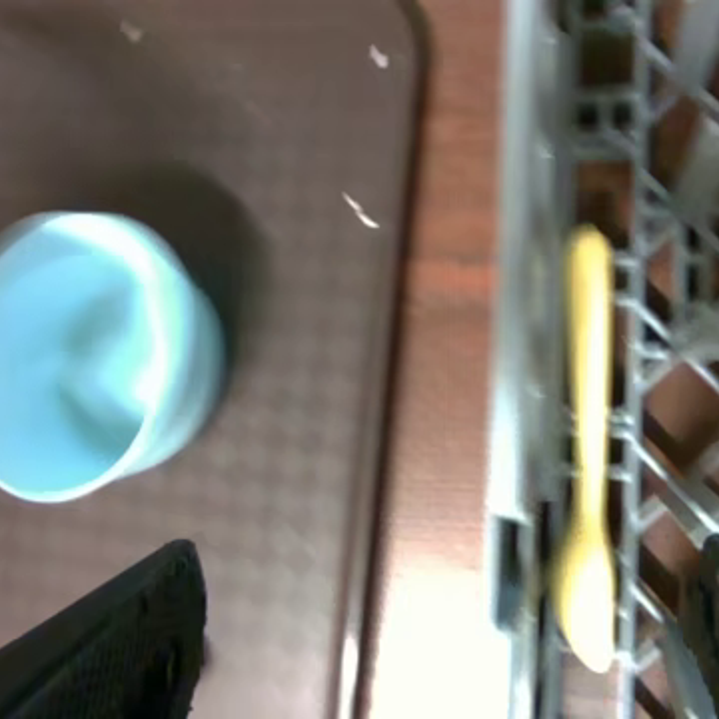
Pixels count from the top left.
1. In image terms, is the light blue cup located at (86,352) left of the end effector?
Yes.
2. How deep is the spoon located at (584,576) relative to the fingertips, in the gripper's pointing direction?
About 0.103m.
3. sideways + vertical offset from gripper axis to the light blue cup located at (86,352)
Left by 0.173m and down by 0.058m.
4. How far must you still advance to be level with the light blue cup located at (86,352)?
About 0.215m.
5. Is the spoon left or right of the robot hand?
Right.
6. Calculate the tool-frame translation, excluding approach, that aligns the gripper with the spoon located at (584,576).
Right by 0.051m and down by 0.093m.
